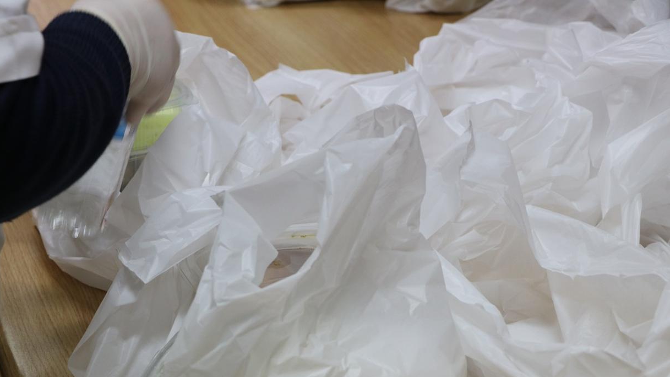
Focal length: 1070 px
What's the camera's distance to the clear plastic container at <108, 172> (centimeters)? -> The clear plastic container at <108, 172> is at a depth of 105.7 cm.
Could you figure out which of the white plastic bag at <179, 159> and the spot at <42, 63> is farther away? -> Measured from the camera, the farther of the white plastic bag at <179, 159> and the spot at <42, 63> is the white plastic bag at <179, 159>.
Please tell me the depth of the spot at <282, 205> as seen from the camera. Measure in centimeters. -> The spot at <282, 205> sits 91.9 cm from the camera.
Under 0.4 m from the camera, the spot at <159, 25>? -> no
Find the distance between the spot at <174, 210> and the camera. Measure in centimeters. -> The estimated depth of the spot at <174, 210> from the camera is 95.8 cm.
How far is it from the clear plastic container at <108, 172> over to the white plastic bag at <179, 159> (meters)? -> The Euclidean distance from the clear plastic container at <108, 172> to the white plastic bag at <179, 159> measures 0.084 m.
